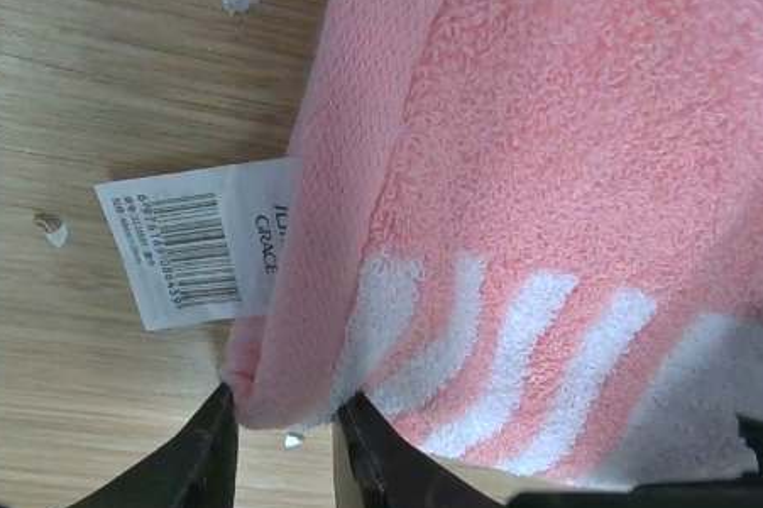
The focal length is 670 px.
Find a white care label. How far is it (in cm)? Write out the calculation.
Pixel: (198, 234)
Edges: (121, 257), (284, 234)
Apparent span = √((284 − 121)² + (257 − 234)²) = 165 px
Physical span ≈ 3.1 cm
Depth = focal length × physical span ÷ apparent span = 670 × 3.1 ÷ 165 = 12.6 cm
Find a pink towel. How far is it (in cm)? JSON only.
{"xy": [564, 248], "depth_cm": 11.9}
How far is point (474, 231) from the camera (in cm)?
11.7
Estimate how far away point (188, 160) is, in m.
0.11
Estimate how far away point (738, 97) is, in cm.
10.2
